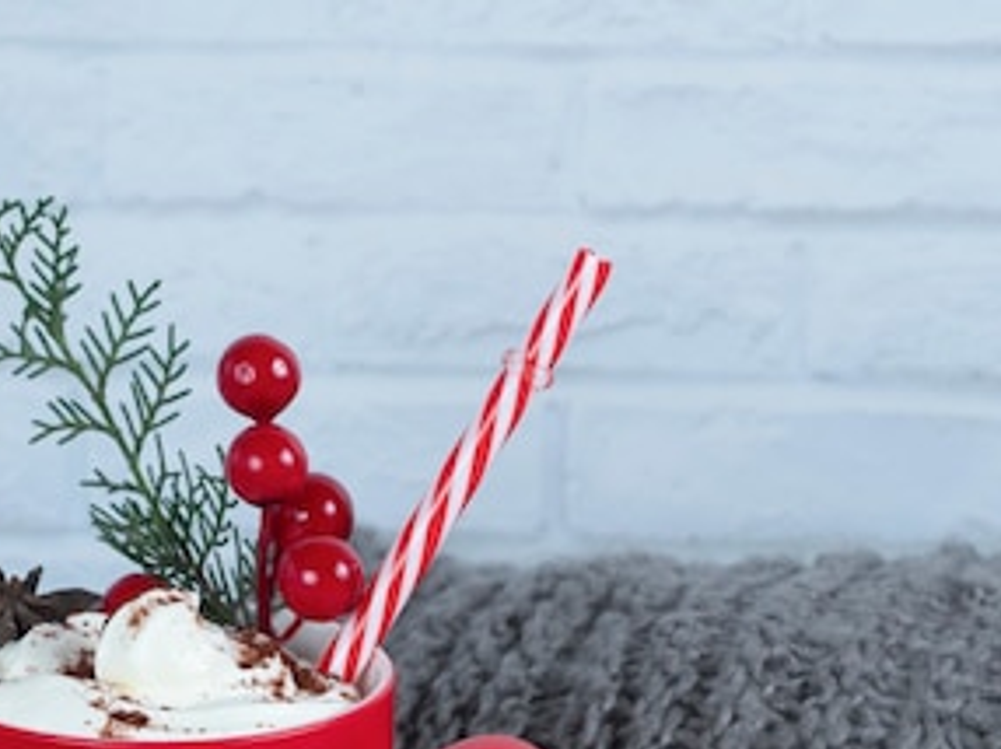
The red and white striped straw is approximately 7 millimeters in width.
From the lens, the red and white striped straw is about 817 millimeters away.
